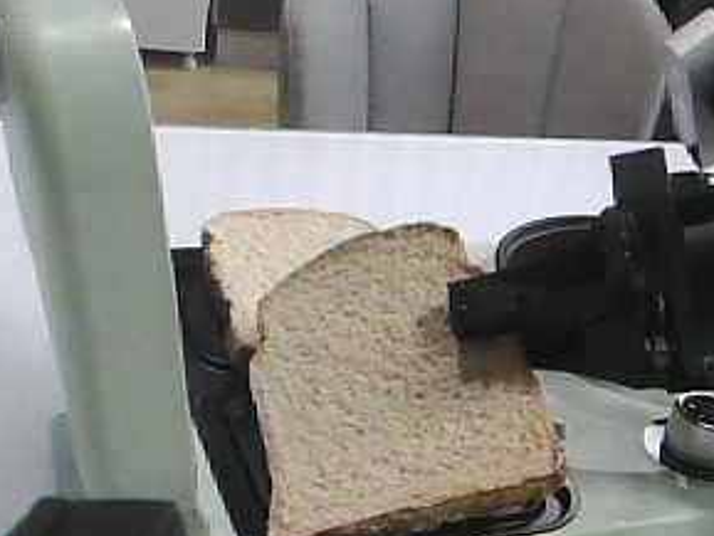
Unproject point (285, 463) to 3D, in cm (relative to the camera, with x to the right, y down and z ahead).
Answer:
(-2.6, 7.1, 44.6)

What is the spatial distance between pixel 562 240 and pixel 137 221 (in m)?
0.182

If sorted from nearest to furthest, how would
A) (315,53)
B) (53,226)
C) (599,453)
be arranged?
(53,226)
(599,453)
(315,53)

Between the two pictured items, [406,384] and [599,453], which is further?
[599,453]

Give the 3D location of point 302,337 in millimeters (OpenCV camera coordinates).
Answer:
(-21, 27, 486)

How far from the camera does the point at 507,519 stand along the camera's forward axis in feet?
1.494

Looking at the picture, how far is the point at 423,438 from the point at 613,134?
107.8 cm

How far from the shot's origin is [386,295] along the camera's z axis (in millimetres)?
492

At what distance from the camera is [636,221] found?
1.351 ft

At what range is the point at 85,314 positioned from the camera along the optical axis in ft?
1.133

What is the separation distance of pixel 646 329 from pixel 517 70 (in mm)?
1102

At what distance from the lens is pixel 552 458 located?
0.430 m

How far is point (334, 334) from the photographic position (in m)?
0.484

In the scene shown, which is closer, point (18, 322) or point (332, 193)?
point (18, 322)

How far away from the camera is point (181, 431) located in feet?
1.217

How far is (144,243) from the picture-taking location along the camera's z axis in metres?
0.339

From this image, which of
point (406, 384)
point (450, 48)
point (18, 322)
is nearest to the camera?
point (406, 384)

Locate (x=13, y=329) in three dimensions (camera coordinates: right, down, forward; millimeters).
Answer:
(-174, 32, 655)

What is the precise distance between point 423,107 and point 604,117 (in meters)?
0.221

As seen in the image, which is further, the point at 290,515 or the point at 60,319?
the point at 290,515

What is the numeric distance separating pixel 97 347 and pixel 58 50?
0.081m

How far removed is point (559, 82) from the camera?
1480 mm

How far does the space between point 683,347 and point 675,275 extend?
0.090ft
